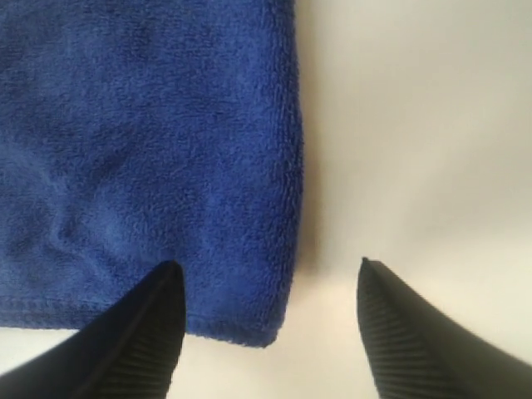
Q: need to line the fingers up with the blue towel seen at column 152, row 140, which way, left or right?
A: I'd say left.
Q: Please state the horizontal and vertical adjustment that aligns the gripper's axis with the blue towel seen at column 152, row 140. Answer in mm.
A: You'd move 39 mm left and 36 mm up.
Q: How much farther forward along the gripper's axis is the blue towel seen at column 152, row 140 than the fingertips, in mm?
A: Looks like 33 mm.
